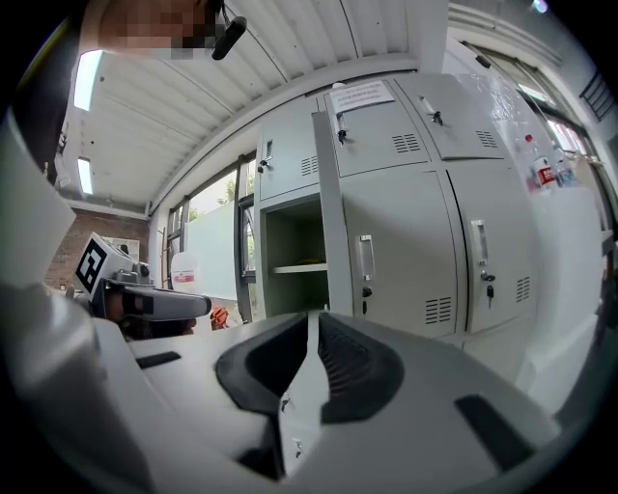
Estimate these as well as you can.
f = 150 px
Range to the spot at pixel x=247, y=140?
143.4 centimeters

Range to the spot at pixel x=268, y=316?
46.3 centimeters

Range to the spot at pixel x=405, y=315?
29.4 centimeters

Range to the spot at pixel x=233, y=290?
163.9 centimeters

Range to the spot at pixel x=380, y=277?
32.7 centimeters

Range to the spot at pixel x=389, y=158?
33.7 centimeters

